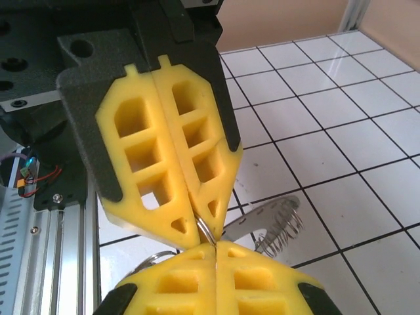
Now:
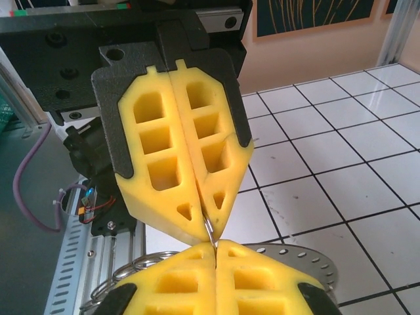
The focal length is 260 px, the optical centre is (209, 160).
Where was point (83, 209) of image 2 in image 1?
[22, 181]
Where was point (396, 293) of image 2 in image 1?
[343, 252]
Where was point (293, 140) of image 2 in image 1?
[254, 106]
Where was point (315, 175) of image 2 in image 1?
[276, 142]
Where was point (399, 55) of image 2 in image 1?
[359, 21]
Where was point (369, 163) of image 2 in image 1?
[326, 130]
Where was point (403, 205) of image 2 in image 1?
[354, 171]
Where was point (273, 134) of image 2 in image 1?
[235, 99]
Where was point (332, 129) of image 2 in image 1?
[293, 95]
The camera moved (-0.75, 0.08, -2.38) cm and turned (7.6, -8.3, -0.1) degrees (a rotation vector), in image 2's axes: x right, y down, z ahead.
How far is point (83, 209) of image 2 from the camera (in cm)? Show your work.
Match in image 1: (22, 181)
Lens distortion: small
With the camera's turn undone = (22, 181) rotated by (-7.6, 8.3, 0.1) degrees = (71, 213)
Disparity in x = 71 - 83 = -12 px
Pixels from centre = 71 - 209 = -138 px
Depth = (focal length * move right - pixels from centre * move ahead) / disparity = (260 * (-0.75) - (-138) * (-2.38)) / (-12) = (-195 - 328.44) / (-12) = -523.44 / (-12) = 43.6 cm
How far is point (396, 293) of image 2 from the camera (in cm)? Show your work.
Match in image 1: (343, 252)
Lens distortion: small
With the camera's turn undone = (343, 252) rotated by (-7.6, 8.3, 0.1) degrees = (405, 305)
Disparity in y = 305 - 293 = 12 px
Pixels from centre = 305 - 160 = 145 px
Depth = (focal length * move down - pixels from centre * move ahead) / disparity = (260 * 0.08 - 145 * (-2.38)) / 12 = (20.8 - (-345.1)) / 12 = 365.9 / 12 = 30.5 cm
